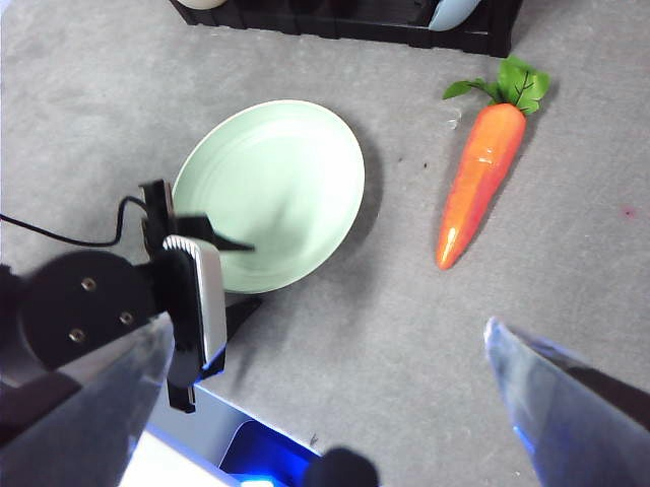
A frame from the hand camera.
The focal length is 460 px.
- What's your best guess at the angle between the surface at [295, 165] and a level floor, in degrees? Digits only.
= 3
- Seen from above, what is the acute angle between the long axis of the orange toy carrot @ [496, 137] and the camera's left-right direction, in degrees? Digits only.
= 60
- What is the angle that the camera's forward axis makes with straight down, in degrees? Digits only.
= 29
